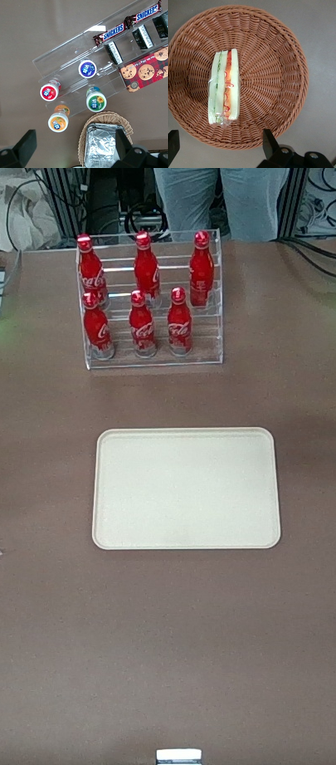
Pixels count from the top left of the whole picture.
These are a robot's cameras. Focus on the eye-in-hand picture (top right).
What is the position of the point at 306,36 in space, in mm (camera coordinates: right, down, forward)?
(120, -104, 325)

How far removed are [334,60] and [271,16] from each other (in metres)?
0.180

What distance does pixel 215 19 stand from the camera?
269 millimetres

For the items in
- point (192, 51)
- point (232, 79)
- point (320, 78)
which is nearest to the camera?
point (232, 79)

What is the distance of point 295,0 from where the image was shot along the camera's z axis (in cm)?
31.0

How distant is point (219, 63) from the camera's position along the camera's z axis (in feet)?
0.891

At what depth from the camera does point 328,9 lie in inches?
12.47

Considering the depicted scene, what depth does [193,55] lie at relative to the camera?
1.006 feet

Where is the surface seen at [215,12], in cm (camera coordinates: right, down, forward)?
(-6.8, -13.2, 25.7)

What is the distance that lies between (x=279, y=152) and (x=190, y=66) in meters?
0.274

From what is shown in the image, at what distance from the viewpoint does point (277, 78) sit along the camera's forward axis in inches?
12.68

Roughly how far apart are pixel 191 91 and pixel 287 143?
0.273m

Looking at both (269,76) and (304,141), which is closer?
(269,76)

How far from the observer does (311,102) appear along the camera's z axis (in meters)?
0.355

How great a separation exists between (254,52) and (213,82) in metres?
0.115

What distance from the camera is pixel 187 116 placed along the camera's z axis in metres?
0.304

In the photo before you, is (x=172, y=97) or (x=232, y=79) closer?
(x=232, y=79)
